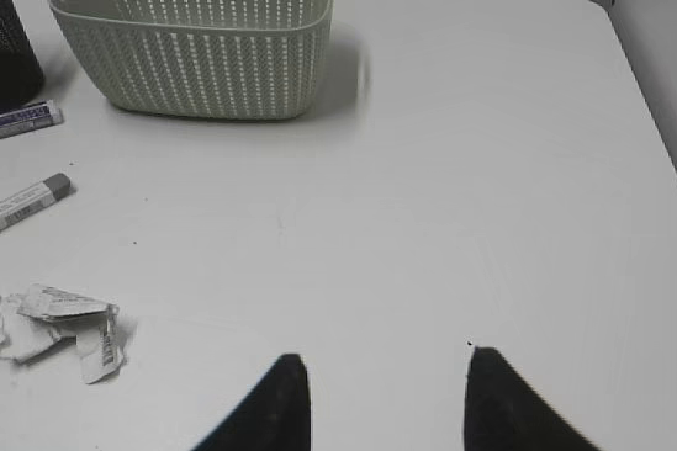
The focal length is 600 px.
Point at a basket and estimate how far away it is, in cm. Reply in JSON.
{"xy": [196, 56], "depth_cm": 44.8}
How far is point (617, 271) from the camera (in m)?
0.440
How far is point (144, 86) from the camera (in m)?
0.476
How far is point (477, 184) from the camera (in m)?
0.486
